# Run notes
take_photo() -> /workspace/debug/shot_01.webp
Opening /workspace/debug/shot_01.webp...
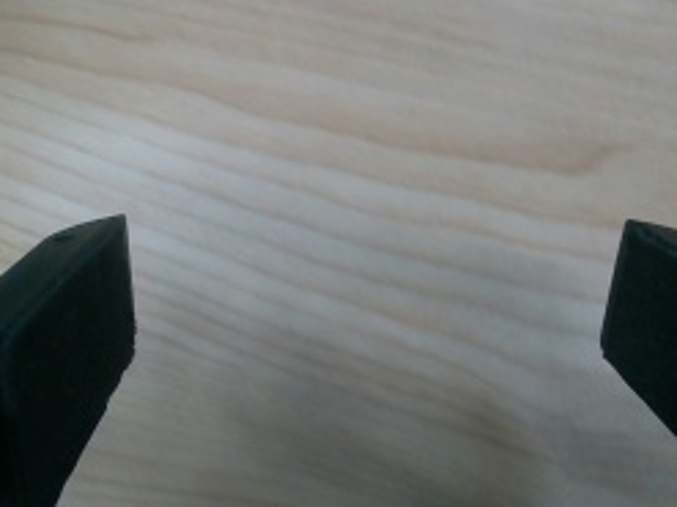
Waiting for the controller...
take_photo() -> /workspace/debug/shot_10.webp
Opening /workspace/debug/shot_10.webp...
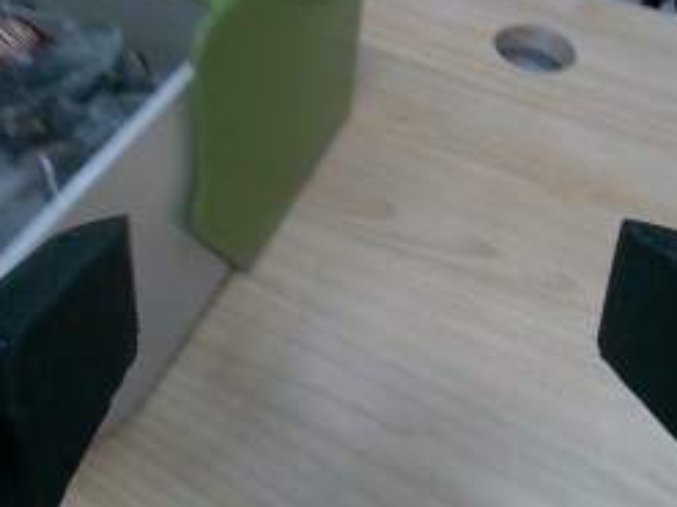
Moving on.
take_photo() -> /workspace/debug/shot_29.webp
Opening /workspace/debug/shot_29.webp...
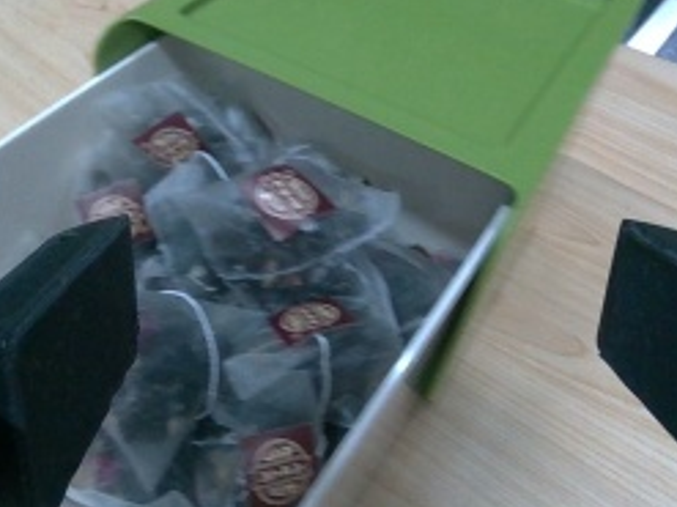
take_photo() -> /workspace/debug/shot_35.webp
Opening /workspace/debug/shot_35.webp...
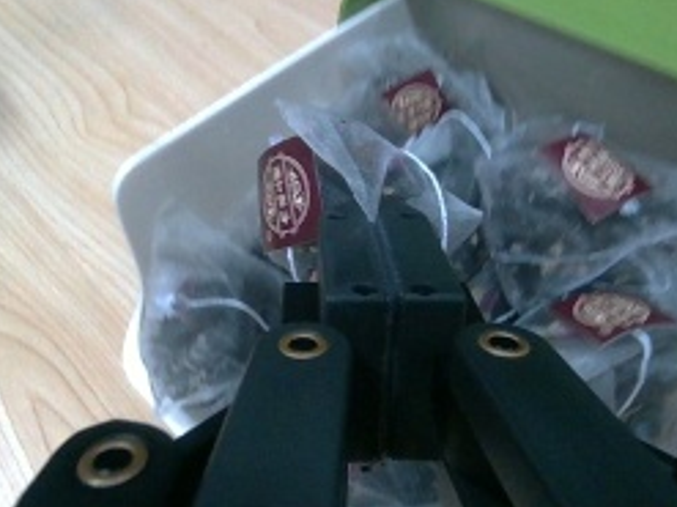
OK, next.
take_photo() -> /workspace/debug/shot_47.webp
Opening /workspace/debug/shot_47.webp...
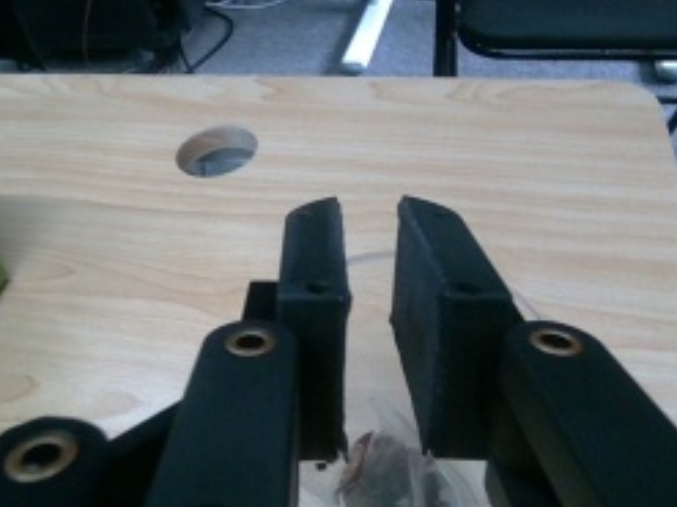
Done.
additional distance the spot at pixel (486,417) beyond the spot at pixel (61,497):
3.2 cm
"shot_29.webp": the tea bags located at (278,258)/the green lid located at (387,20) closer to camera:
the tea bags
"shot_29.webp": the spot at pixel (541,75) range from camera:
18.5 cm
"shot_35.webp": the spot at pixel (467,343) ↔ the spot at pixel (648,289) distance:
8.7 cm
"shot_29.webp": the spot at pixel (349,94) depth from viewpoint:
17.1 cm
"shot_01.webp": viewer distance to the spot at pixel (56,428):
7.0 cm
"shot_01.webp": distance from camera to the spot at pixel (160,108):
16.1 cm
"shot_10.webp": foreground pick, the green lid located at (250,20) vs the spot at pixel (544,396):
the green lid located at (250,20)
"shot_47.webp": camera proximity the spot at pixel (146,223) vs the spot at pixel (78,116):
the spot at pixel (146,223)
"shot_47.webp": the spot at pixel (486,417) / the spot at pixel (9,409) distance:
23.1 cm
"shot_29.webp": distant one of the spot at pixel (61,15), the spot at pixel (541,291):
the spot at pixel (61,15)
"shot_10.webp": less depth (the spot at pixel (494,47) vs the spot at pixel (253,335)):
the spot at pixel (253,335)
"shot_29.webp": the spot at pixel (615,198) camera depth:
33.0 cm
